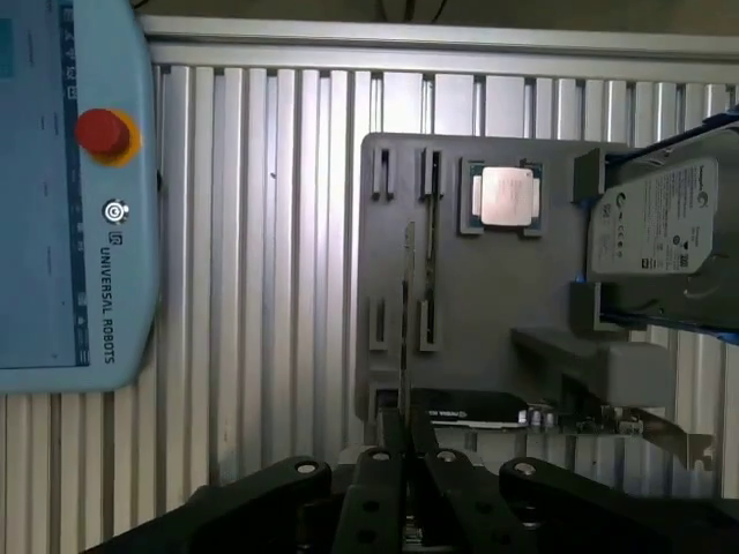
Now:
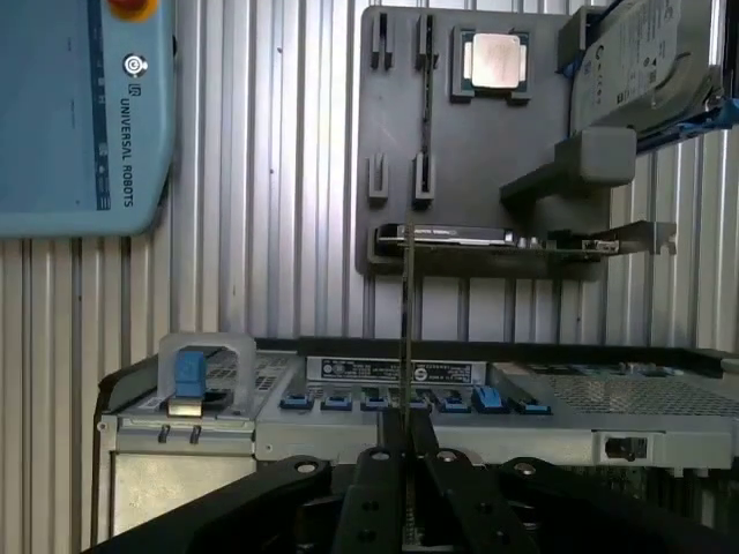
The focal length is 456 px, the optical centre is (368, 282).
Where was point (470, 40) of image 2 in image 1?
[479, 174]
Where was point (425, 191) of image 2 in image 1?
[430, 342]
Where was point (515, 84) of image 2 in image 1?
[528, 222]
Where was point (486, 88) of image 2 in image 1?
[496, 225]
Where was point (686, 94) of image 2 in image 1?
[724, 300]
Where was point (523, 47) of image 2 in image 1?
[536, 181]
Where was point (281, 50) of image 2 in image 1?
[274, 175]
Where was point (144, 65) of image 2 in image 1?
[126, 211]
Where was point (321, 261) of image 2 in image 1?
[318, 405]
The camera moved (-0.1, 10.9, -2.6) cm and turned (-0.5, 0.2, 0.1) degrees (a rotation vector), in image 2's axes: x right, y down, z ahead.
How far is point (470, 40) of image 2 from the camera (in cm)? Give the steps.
Match in image 1: (479, 174)
Lens distortion: small
With the camera's turn undone = (479, 174) rotated by (0.5, -0.2, -0.1) degrees = (477, 170)
Parallax in y = 170 − 40 = 130 px
Pixels from centre = 170 − 282 = -112 px
Depth = (focal length × move down − pixels from centre × move ahead) ÷ parallax = (456 × 10.9 − (-112) × (-2.6)) ÷ 130 = (4970.4 − 291.2) ÷ 130 = 4679.2 ÷ 130 = 36.0 cm
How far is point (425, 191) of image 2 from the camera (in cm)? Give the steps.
Match in image 1: (430, 342)
Lens distortion: small
With the camera's turn undone = (430, 342) rotated by (0.5, -0.2, -0.1) degrees = (428, 338)
Parallax in y = 338 − 191 = 147 px
Pixels from centre = 338 − 282 = 56 px
Depth = (focal length × move down − pixels from centre × move ahead) ÷ parallax = (456 × 10.9 − 56 × (-2.6)) ÷ 147 = (4970.4 − (-145.6)) ÷ 147 = 5116 ÷ 147 = 34.8 cm
